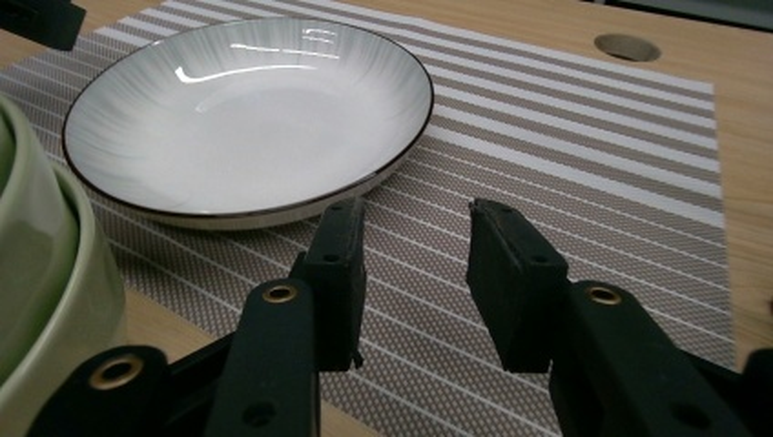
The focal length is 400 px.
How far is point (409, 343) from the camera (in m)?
0.15
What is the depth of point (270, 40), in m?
0.26
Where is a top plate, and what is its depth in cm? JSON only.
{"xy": [254, 119], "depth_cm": 22.9}
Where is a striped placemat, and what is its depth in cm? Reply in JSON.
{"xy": [573, 137], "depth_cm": 23.2}
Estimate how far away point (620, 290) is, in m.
0.07
